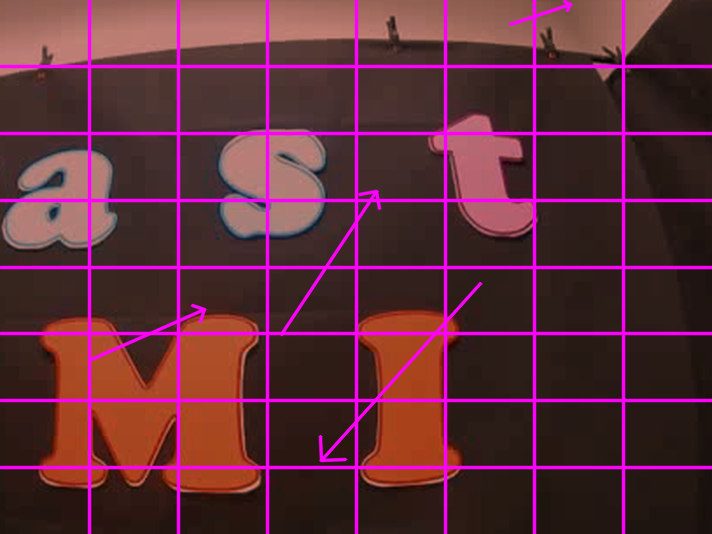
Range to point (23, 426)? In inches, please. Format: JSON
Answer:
{"estimate_in": 29.5}
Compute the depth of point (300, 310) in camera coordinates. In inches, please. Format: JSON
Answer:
{"estimate_in": 33.9}
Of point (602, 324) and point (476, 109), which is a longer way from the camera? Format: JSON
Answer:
{"estimate": "point (476, 109)"}
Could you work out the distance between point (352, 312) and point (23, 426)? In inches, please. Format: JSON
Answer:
{"estimate_in": 21.9}
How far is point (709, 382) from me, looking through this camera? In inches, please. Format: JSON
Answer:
{"estimate_in": 33.0}
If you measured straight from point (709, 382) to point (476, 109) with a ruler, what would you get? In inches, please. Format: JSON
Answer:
{"estimate_in": 28.3}
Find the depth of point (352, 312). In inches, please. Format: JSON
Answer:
{"estimate_in": 34.2}
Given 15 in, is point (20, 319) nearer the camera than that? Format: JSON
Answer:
{"estimate": false}
